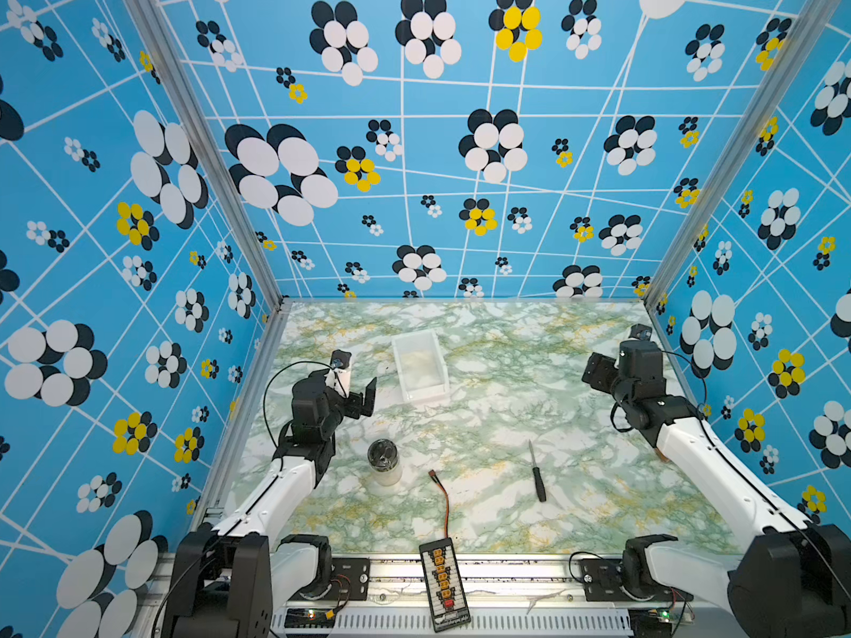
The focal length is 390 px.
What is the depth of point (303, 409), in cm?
64.0
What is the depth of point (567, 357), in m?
1.093
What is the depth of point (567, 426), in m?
0.954
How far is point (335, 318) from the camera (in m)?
1.179
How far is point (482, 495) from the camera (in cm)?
85.5
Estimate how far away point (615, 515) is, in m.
0.826
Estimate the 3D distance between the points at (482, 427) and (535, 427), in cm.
13.1
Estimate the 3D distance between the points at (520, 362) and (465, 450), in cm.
29.9
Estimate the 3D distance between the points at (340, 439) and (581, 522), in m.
0.565
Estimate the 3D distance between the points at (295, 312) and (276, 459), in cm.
68.7
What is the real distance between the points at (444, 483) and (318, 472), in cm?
33.4
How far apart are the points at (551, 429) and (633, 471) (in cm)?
19.7
